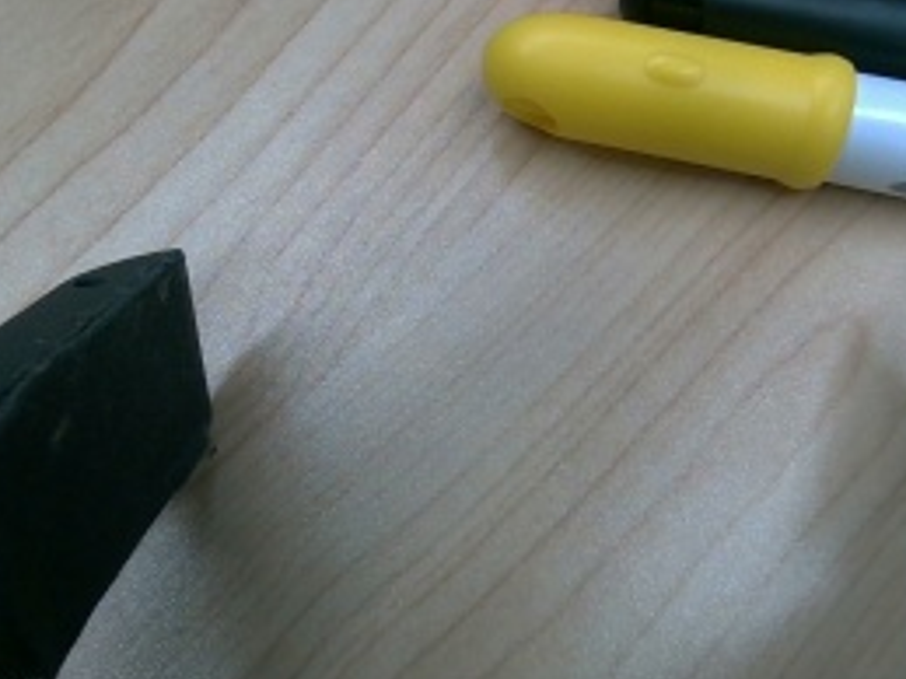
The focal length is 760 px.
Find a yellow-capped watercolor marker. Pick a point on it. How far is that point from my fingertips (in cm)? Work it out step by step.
Where the fingertips would meet: pixel (586, 344), depth ≈ 11.2 cm
Yellow-capped watercolor marker: pixel (750, 110), depth ≈ 9.4 cm
Forward = object depth - fingertip depth = 9.4 - 11.2 = -1.8 cm
Right of the fingertips ≈ 1.9 cm
Down from the fingertips ≈ -3.0 cm
Distance = √(forward² + right² + down²) = √((-1.8)² + 1.9² + (-3.0)²) = 4.0 cm
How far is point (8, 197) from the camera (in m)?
0.106
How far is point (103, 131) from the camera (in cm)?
11.0
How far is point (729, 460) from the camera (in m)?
0.092
